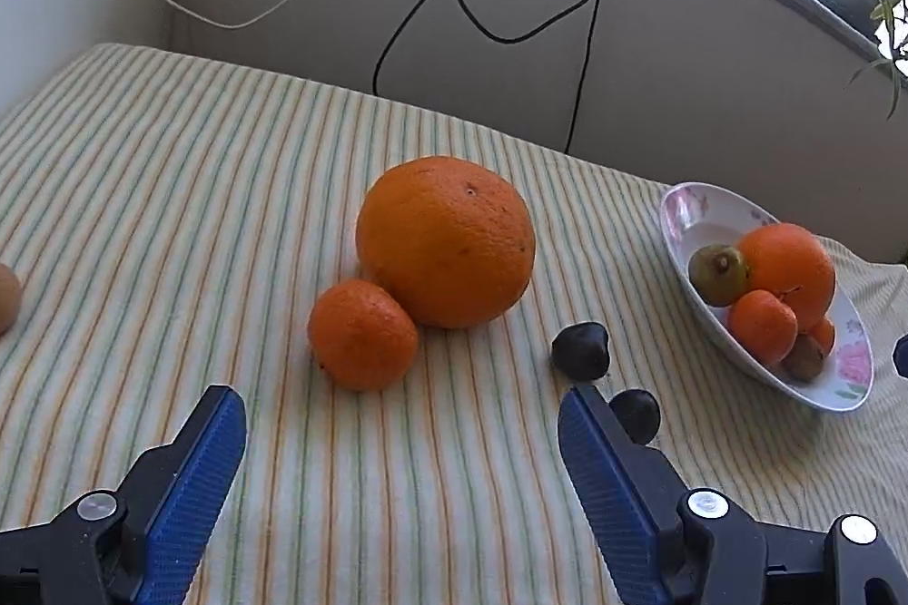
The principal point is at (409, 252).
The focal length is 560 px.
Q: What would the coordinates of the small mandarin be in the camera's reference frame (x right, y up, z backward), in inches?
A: (-0.5, -1.1, -6.9)
